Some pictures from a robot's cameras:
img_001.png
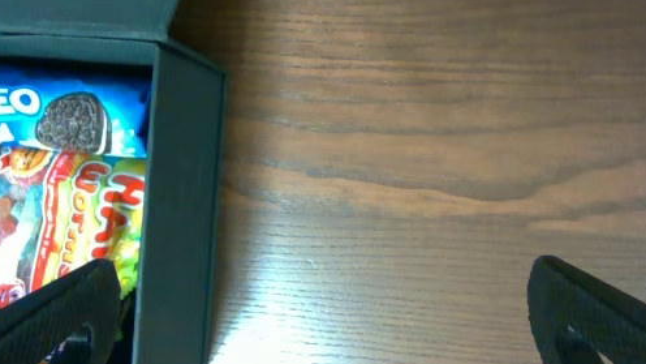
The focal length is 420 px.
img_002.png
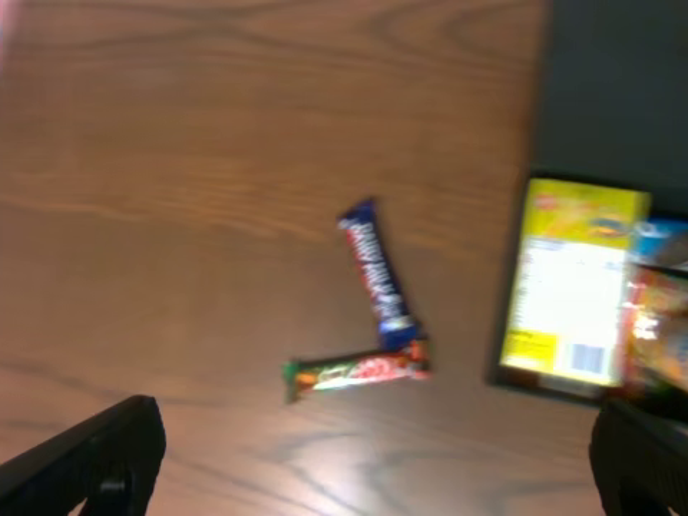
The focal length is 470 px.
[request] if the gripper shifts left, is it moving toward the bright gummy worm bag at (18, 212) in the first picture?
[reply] Yep.
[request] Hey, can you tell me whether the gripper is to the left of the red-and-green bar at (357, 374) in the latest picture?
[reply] Nope.
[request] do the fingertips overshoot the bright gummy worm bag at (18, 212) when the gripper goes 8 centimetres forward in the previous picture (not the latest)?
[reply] Nope.
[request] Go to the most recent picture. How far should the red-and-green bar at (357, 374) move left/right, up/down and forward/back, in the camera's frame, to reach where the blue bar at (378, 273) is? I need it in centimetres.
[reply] 1.9 centimetres to the right, 9.5 centimetres up, 1.5 centimetres forward.
